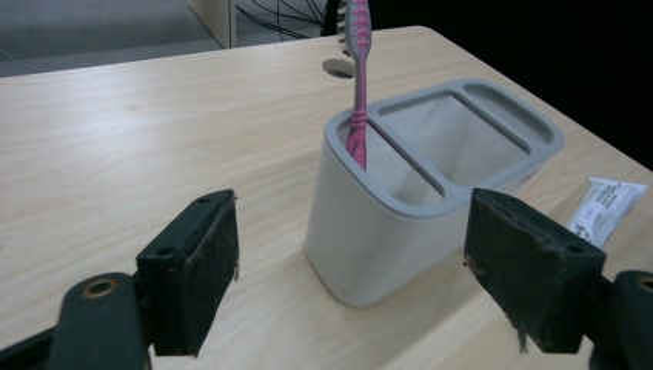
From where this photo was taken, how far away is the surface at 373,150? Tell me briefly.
The surface at 373,150 sits 19.1 centimetres from the camera.
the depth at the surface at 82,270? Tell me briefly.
Seen from the camera, the surface at 82,270 lies at a depth of 21.2 centimetres.
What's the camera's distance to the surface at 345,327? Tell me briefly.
Measured from the camera, the surface at 345,327 is 21.9 centimetres away.
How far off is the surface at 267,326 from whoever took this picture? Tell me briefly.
From the lens, the surface at 267,326 is about 21.0 centimetres away.
